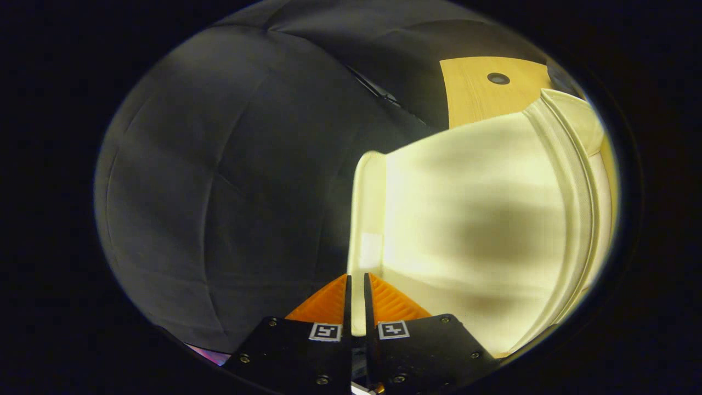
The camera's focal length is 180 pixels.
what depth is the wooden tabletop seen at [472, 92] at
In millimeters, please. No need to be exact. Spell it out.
Two hundred fifty-nine millimetres
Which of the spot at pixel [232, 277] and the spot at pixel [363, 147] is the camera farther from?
The spot at pixel [363, 147]
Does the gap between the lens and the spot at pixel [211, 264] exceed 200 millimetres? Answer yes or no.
Yes
